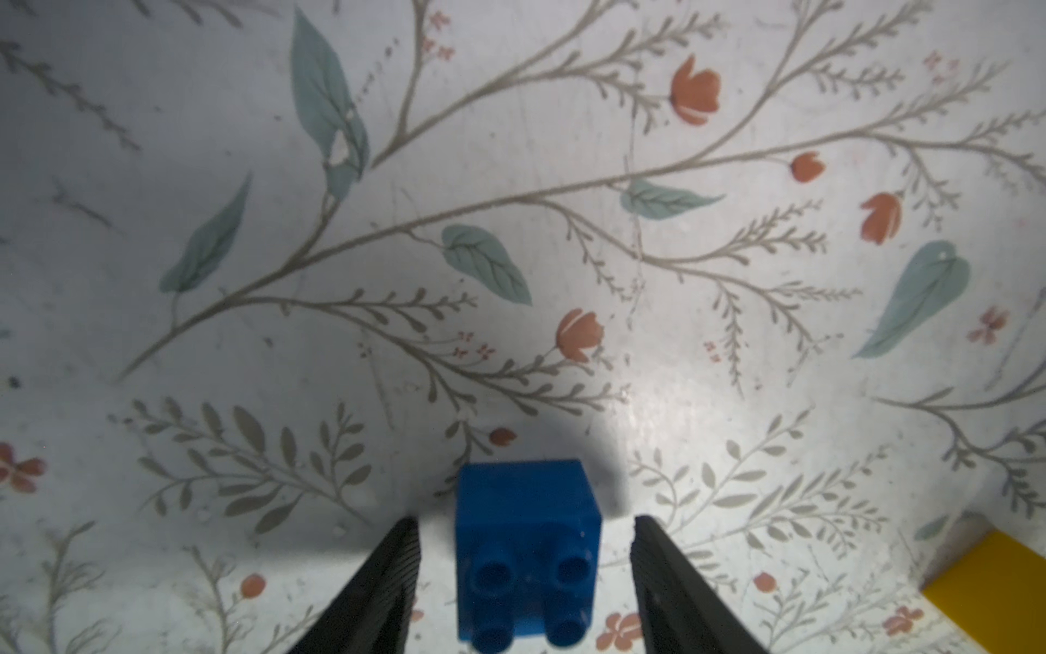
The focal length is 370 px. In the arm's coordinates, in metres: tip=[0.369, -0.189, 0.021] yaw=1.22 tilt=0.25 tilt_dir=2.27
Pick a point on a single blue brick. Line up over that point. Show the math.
Single blue brick: pixel (526, 543)
Where the gripper would land: (522, 534)
Offset right in the image ≈ 0.000 m
Offset up in the image ≈ 0.009 m, ignoring height (the point only appears below the landing spot because of the viewpoint)
Image right, in the arm's axes = (cos(yaw), sin(yaw)) = (cos(1.22), sin(1.22)) = (0.344, 0.939)
Image up, in the arm's axes = (-sin(yaw), cos(yaw)) = (-0.939, 0.344)
Move = offset right × image right + offset up × image up = 0.000 × (0.344, 0.939) + 0.009 × (-0.939, 0.344) = (-0.008, 0.003) m
Target = tip + move = (0.369, -0.189) + (-0.008, 0.003) = (0.361, -0.186) m
Distance to move = √((-0.008)² + 0.003²) = 0.009 m
Lined up to begin with (within 0.02 m)? 0.009 < 0.02, so yes
